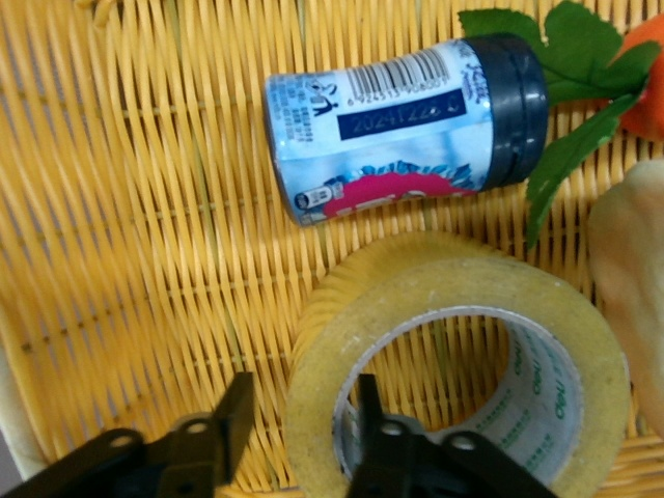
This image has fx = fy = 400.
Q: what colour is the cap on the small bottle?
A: dark navy or black
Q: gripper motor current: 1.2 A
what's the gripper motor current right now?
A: 1.2 A
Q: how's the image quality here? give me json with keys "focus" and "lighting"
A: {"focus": "slightly soft", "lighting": "adequate"}
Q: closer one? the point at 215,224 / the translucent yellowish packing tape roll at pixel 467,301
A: translucent yellowish packing tape roll at pixel 467,301
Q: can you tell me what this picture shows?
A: a black gripper is over a yellow woven basket holding a roll of packing tape, a small blue and white container, some green leaves by something orange, and a pale beige object at the right edge.
